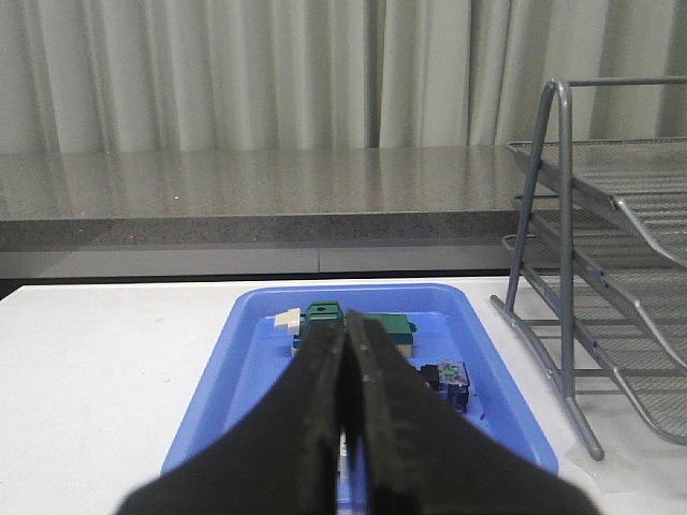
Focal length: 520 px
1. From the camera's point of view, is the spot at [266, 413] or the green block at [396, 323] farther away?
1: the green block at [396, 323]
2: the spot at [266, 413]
1: the green block at [396, 323]
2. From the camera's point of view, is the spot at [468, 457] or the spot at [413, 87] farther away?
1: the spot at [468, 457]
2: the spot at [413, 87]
2: the spot at [413, 87]
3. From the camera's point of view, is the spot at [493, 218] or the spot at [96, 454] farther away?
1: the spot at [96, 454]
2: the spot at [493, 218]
2: the spot at [493, 218]
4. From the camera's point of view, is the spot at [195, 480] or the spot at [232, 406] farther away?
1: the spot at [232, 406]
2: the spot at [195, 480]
1: the spot at [232, 406]
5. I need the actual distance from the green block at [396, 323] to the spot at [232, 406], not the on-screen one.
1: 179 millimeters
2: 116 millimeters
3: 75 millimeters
1: 179 millimeters
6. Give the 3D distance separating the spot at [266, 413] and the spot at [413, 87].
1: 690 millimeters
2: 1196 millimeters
2: 1196 millimeters
